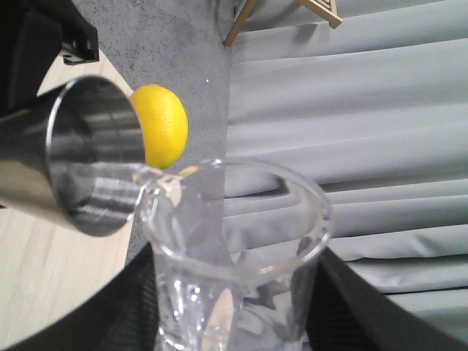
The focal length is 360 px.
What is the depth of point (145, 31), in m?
0.478
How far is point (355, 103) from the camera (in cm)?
77.9
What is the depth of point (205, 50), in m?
0.717
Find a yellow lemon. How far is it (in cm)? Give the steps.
Pixel: (159, 110)
Endpoints: (152, 84), (173, 163)
Size in pixels = sqrt((173 - 152)^2 + (163 - 84)^2) = 82 px
True size: about 8.1 cm
Depth = focal length * true size / size in pixels = 360 * 8.1 / 82 = 35.6 cm
